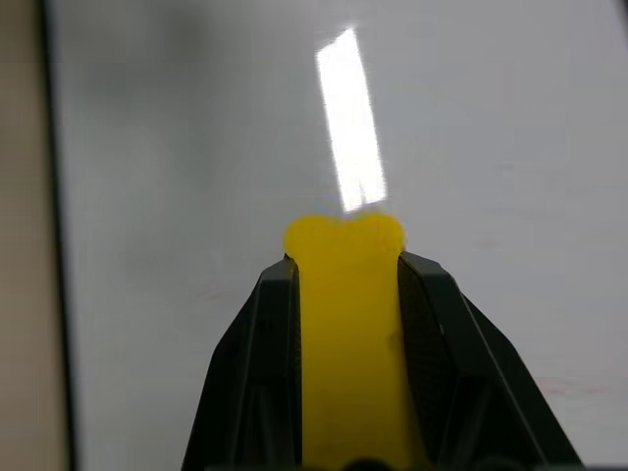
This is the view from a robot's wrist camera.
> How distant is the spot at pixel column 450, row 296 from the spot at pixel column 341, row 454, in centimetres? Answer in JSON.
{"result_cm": 4}
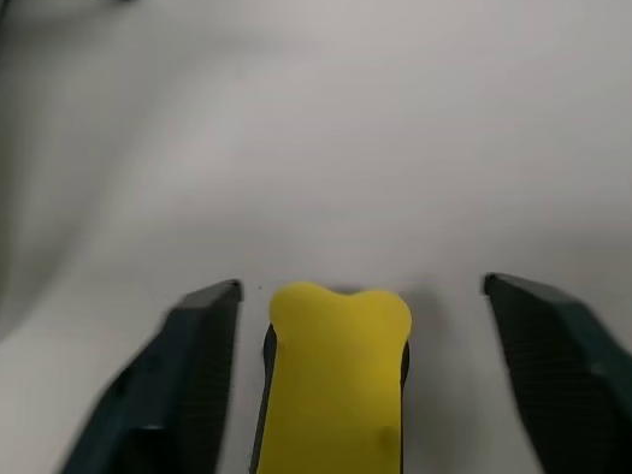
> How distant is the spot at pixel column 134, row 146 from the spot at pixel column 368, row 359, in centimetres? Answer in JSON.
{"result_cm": 10}
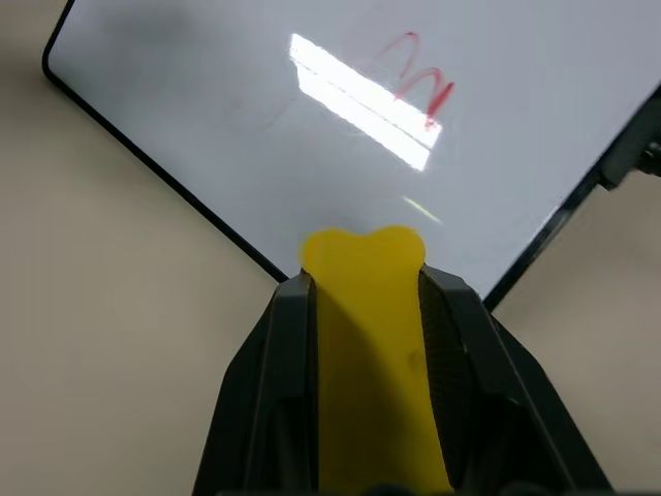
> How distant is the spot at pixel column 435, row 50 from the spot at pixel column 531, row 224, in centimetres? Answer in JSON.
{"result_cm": 8}
